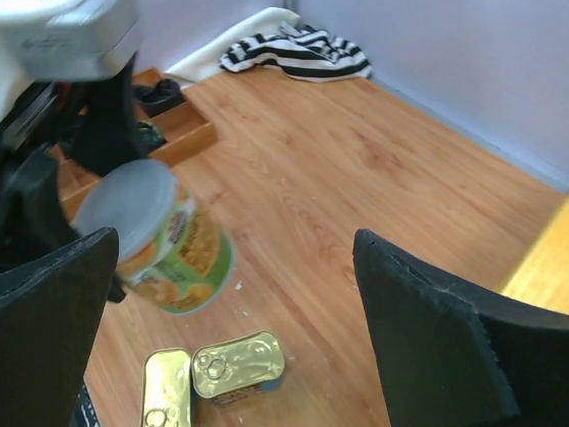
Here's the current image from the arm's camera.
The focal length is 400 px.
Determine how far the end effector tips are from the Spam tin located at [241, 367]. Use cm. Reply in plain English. My estimate: 33.5 cm.
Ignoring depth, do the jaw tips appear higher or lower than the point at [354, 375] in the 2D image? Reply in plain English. The jaw tips are higher in the 2D image.
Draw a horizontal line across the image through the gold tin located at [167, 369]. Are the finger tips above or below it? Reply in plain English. The finger tips appear above the gold tin located at [167, 369] in the image.
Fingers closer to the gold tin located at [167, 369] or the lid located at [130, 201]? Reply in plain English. Closer one's the lid.
